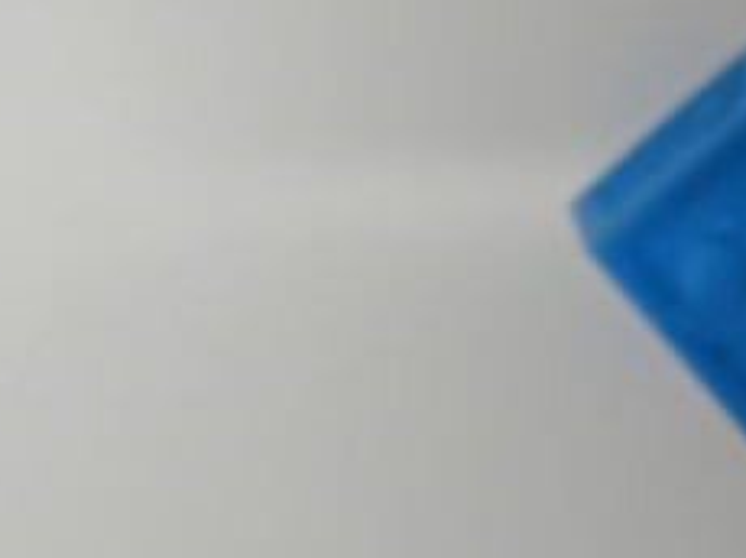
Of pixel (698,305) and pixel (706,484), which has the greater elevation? pixel (698,305)
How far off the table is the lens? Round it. about 36 centimeters
